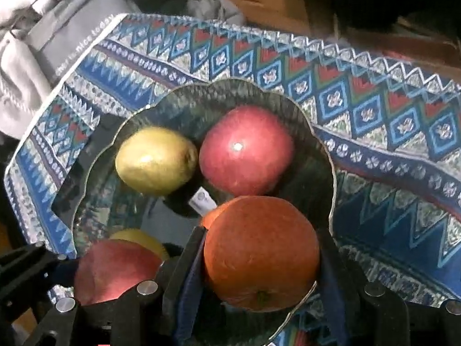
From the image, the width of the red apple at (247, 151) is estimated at 59 millimetres.
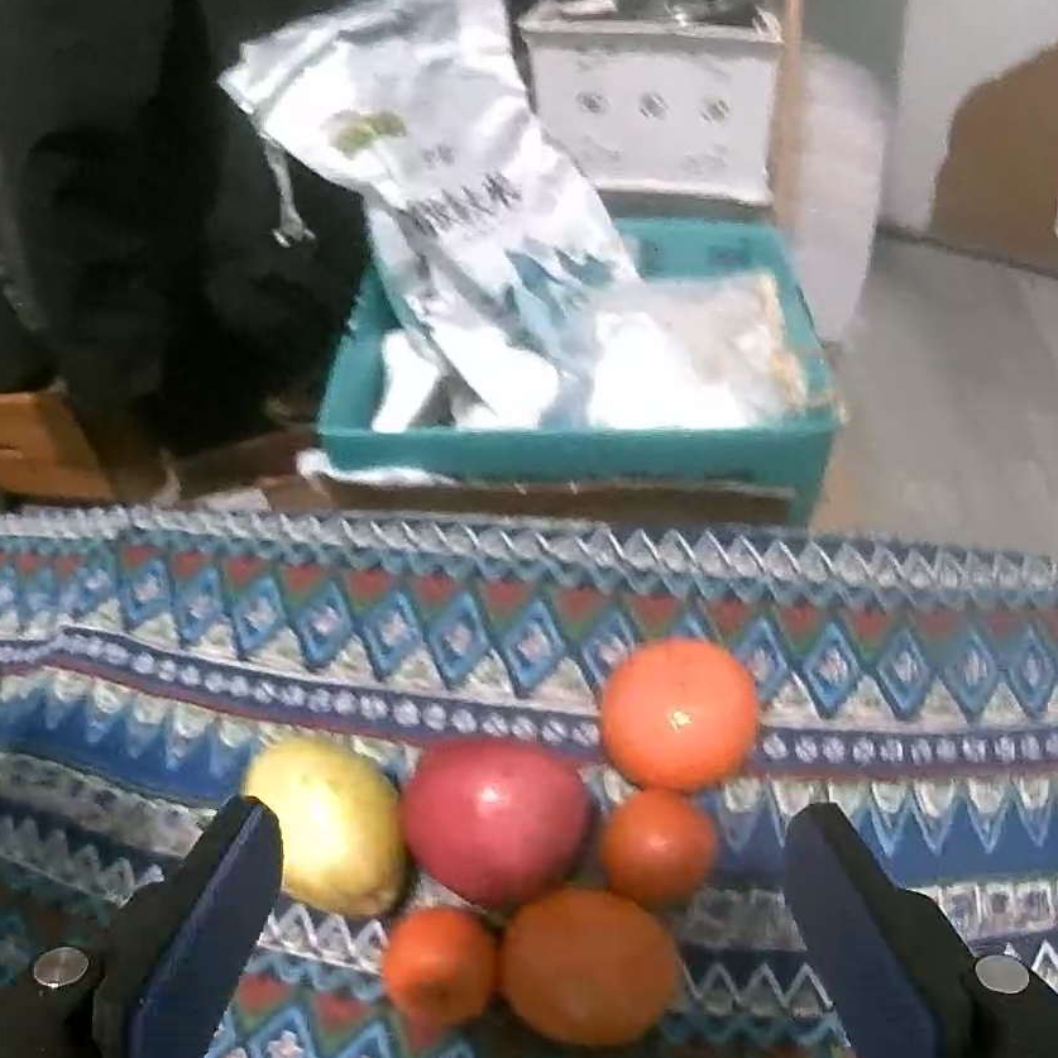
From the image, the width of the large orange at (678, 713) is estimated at 63 millimetres.
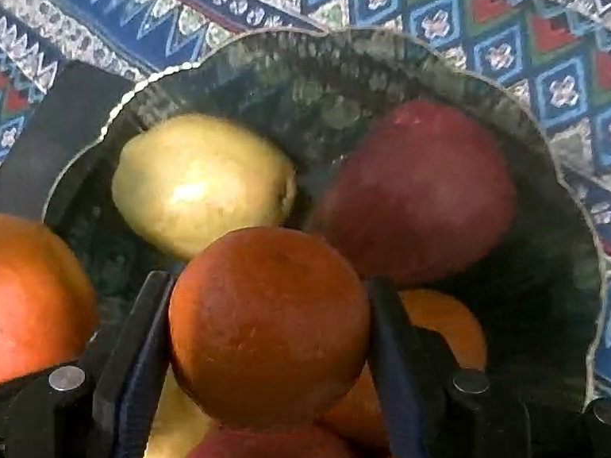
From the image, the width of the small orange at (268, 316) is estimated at 42 millimetres.
